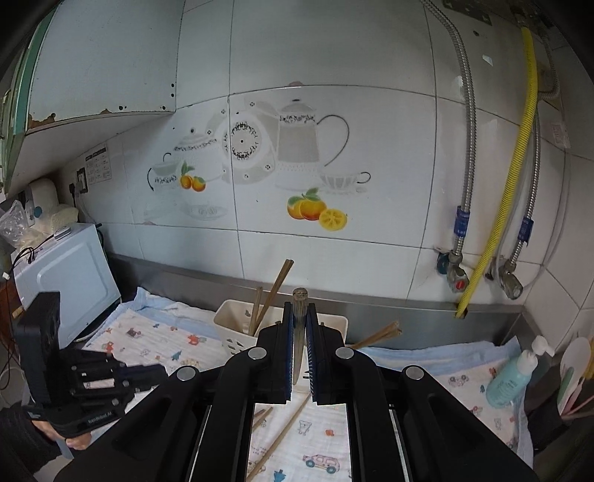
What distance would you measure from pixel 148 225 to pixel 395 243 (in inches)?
21.73

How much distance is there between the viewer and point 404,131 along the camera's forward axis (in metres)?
0.27

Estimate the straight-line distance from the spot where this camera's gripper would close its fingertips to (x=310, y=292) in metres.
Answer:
0.31

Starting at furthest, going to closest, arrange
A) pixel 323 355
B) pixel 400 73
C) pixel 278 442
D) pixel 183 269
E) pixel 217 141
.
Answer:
pixel 183 269
pixel 217 141
pixel 278 442
pixel 400 73
pixel 323 355

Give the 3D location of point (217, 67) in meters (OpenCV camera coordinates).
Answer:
(-0.137, -0.322, 0.284)

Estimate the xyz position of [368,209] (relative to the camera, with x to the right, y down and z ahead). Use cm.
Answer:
(11.3, -6.8, 34.3)

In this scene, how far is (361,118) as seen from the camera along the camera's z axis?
283 millimetres

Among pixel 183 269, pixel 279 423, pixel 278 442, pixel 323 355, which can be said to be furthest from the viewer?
pixel 183 269

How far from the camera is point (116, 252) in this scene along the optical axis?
581 mm

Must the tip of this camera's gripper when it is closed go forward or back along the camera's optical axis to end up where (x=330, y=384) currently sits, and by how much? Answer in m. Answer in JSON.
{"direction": "back", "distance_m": 0.064}

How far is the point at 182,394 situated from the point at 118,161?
2.054 ft

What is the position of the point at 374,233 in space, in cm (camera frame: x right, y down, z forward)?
(12.8, -3.0, 35.9)

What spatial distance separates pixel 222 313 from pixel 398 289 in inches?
12.34

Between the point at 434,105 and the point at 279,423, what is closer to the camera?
the point at 434,105

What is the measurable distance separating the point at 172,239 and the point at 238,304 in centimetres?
25.8

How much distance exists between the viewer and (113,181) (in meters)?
0.46

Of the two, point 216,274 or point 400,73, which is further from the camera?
point 216,274

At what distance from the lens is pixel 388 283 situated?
0.39 meters

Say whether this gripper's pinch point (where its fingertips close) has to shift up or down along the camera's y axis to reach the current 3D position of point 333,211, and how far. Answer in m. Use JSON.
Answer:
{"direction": "up", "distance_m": 0.102}

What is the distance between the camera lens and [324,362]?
0.07 m

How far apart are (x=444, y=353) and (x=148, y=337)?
2.196 feet

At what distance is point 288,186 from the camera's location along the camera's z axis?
1.179 feet

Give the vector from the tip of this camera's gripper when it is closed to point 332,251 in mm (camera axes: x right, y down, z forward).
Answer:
(61, -37, 264)

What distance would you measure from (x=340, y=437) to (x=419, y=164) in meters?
0.44

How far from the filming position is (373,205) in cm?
33.8

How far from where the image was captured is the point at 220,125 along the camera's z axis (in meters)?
0.34
